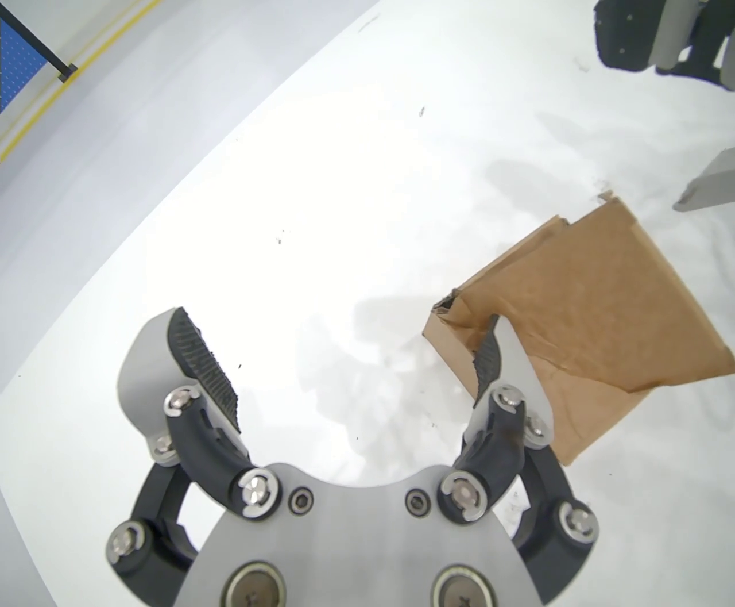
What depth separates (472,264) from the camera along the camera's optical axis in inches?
8.27

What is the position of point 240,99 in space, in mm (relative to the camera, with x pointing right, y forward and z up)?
(-520, 1187, 939)

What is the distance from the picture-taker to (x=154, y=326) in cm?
8.2

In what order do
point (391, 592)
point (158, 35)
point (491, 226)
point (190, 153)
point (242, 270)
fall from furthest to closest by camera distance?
point (158, 35), point (190, 153), point (242, 270), point (491, 226), point (391, 592)

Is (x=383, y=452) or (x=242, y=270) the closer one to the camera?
(x=383, y=452)

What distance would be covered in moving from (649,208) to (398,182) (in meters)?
0.20

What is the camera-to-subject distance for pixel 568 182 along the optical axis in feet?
0.70

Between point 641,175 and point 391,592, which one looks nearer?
point 391,592

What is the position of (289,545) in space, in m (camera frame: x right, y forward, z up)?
(-0.013, 0.051, -0.046)

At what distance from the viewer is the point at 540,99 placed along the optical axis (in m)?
0.23

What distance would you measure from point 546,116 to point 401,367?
9.91 inches

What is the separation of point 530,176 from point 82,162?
1.92 m

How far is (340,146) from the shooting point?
9.89 inches

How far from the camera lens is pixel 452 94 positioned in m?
0.25

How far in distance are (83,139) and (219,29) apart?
2.990 feet

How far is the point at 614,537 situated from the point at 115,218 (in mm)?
1632

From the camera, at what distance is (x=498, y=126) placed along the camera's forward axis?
23.3 cm

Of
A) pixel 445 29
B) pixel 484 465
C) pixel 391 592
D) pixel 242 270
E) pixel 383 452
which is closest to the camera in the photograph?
pixel 391 592

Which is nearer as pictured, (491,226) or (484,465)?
(484,465)

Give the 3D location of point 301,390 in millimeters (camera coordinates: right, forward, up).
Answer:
(-42, 207, -61)

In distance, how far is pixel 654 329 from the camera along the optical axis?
0.275ft

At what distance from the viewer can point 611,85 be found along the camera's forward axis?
0.741ft

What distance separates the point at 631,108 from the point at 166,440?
0.40 m
